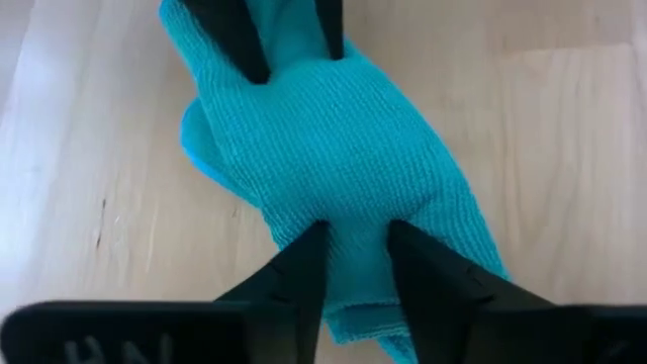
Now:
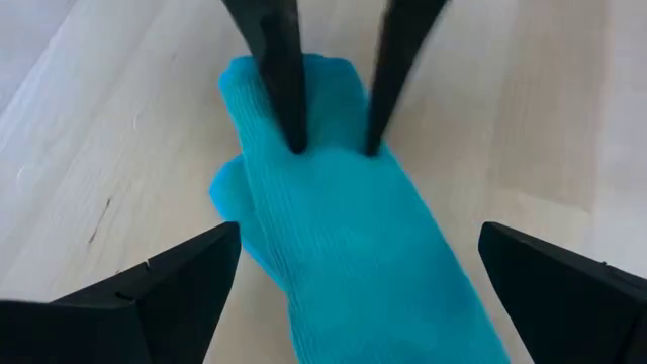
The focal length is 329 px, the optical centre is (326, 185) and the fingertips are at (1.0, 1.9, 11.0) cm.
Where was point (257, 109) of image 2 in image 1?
[198, 33]
